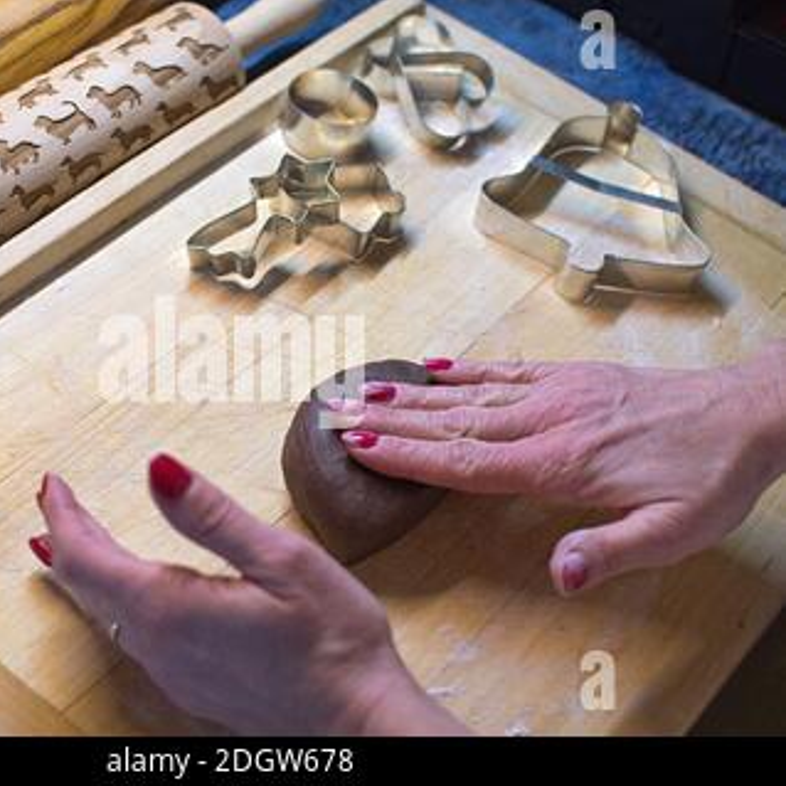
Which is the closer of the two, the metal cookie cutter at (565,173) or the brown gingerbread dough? Should be the brown gingerbread dough.
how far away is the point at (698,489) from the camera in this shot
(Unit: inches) Approximately 32.8 inches.
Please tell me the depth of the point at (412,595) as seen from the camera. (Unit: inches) I'd estimate 33.5 inches.
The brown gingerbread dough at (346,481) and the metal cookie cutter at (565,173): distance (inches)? I'd say 8.8 inches.
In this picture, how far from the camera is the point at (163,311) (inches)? 37.0 inches.
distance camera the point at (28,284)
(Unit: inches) 37.4 inches, roughly.
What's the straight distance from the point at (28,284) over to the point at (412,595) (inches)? Close to 8.8 inches.
